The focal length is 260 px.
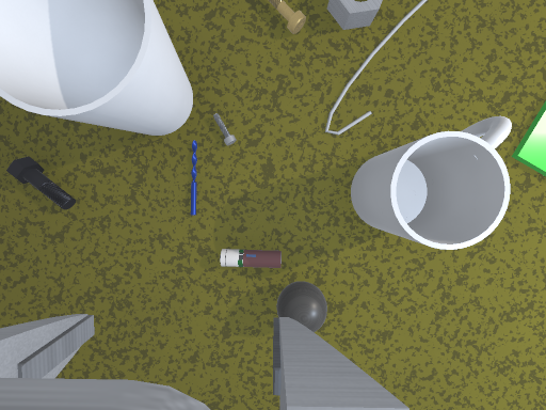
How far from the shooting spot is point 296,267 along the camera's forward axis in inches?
9.03

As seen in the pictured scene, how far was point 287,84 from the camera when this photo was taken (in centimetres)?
22.3

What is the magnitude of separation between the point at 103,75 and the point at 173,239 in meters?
0.139

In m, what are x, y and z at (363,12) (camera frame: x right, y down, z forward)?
(0.068, -0.146, 0.201)

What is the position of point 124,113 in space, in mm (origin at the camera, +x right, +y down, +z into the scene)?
(-81, -50, 145)

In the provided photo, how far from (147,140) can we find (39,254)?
5.46 inches

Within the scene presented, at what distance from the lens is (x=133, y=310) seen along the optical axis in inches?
9.18

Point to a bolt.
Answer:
[227,137]

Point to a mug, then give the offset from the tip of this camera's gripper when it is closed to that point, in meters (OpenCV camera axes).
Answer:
(438, 187), offset (0.161, -0.058, 0.108)

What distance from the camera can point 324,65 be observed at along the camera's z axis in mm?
222

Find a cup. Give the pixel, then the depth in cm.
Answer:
(92,63), 19.0 cm

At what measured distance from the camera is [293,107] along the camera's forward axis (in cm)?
22.4

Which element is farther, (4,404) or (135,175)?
(135,175)

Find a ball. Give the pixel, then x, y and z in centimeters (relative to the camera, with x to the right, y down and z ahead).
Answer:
[303, 304], at (2.2, 7.2, 19.2)

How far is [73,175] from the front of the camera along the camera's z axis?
0.229 metres

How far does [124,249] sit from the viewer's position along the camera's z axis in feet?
0.758

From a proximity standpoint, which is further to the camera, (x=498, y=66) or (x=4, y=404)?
(x=498, y=66)

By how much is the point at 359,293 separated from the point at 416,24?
230mm

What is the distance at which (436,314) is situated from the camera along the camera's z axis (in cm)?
22.9

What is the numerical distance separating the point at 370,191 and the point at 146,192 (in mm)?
182

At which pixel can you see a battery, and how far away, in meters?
(251, 258), 0.215 meters
